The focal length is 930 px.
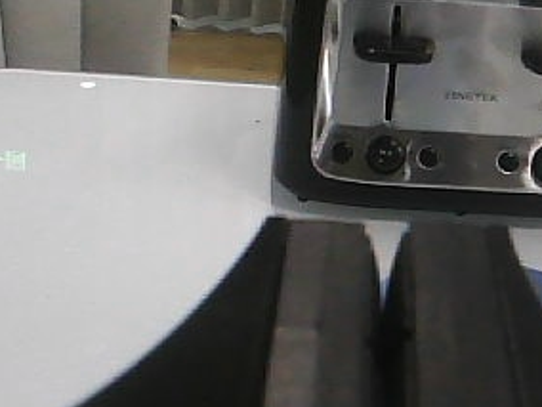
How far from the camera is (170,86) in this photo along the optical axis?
36.76 inches

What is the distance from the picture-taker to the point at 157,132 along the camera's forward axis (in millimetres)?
812

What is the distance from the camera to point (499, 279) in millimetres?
104

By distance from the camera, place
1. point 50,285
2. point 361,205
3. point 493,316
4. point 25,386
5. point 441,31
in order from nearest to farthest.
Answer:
point 493,316 → point 25,386 → point 50,285 → point 441,31 → point 361,205

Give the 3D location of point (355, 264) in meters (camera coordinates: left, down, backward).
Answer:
(-0.010, 0.007, -0.109)

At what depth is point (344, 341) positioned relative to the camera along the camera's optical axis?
0.094m

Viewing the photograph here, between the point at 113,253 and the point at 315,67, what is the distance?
176 millimetres

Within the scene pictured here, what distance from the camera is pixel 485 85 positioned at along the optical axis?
2.062 feet

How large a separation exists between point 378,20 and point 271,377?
0.554 metres

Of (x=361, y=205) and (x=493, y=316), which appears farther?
(x=361, y=205)

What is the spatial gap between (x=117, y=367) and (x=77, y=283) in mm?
92

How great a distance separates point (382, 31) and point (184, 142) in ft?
0.773

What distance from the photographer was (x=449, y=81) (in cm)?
63.1

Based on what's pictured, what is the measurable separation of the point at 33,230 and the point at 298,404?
0.572 metres

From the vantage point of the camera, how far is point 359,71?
0.632 metres

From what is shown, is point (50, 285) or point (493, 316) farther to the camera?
point (50, 285)

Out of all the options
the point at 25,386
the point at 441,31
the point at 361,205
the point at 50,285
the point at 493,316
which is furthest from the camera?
the point at 361,205

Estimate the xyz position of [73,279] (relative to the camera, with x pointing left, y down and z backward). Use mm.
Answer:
(113, 42, -575)

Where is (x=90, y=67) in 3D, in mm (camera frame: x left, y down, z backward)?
(320, -243, -1710)

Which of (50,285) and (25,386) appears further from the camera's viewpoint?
(50,285)

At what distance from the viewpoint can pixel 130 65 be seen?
1.698 metres

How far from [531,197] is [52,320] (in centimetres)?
32.3

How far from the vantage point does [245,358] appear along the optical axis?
0.090 metres
